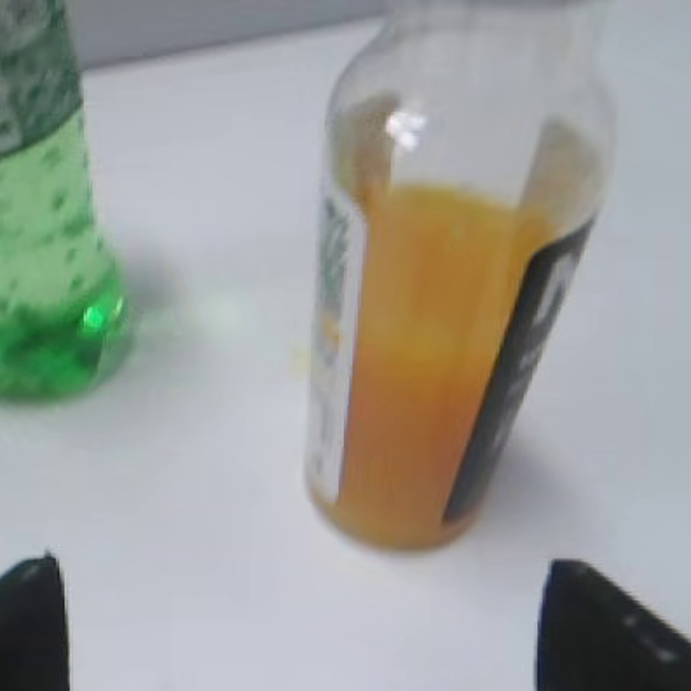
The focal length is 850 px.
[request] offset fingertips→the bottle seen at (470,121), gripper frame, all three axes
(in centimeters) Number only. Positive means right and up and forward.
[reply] 3, 7, 5
